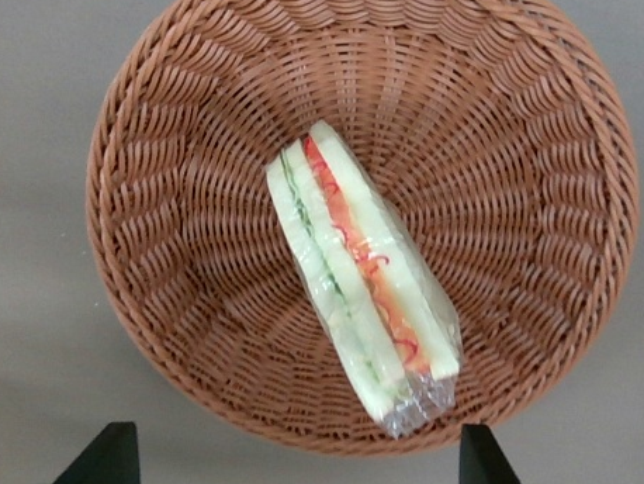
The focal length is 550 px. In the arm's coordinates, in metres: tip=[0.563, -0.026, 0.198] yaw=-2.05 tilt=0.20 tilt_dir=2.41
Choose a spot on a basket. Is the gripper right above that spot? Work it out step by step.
Basket: pixel (173, 123)
Spot straight below the gripper: (328, 286)
Gap right in the image ≈ -0.088 m
Gap up in the image ≈ 0.070 m
Image right, in the arm's axes = (cos(yaw), sin(yaw)) = (cos(-2.05), sin(-2.05)) = (-0.461, -0.887)
Image up, in the arm's axes = (-sin(yaw), cos(yaw)) = (0.887, -0.461)
Move = gap right * image right + gap up * image up = -0.088 * (-0.461, -0.887) + 0.070 * (0.887, -0.461) = (0.103, 0.046) m
New position = tip + move = (0.563, -0.026) + (0.103, 0.046) = (0.666, 0.020) m
Distance to move = sqrt(0.103^2 + 0.046^2) = 0.113 m
Lined up (within 0.02 m)? 0.113 >= 0.02, so no
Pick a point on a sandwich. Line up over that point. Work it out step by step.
Sandwich: pixel (362, 283)
Spot straight below the gripper: (328, 286)
Gap right in the image ≈ 0.016 m
Gap up in the image ≈ 0.004 m
Image right, in the arm's axes = (cos(yaw), sin(yaw)) = (cos(-2.05), sin(-2.05)) = (-0.461, -0.887)
Image up, in the arm's axes = (-sin(yaw), cos(yaw)) = (0.887, -0.461)
Move = gap right * image right + gap up * image up = 0.016 * (-0.461, -0.887) + 0.004 * (0.887, -0.461) = (-0.004, -0.016) m
New position = tip + move = (0.563, -0.026) + (-0.004, -0.016) = (0.559, -0.042) m
Distance to move = sqrt((-0.004)^2 + (-0.016)^2) = 0.016 m
Lined up before the move (within 0.02 m)? 0.016 < 0.02, so yes
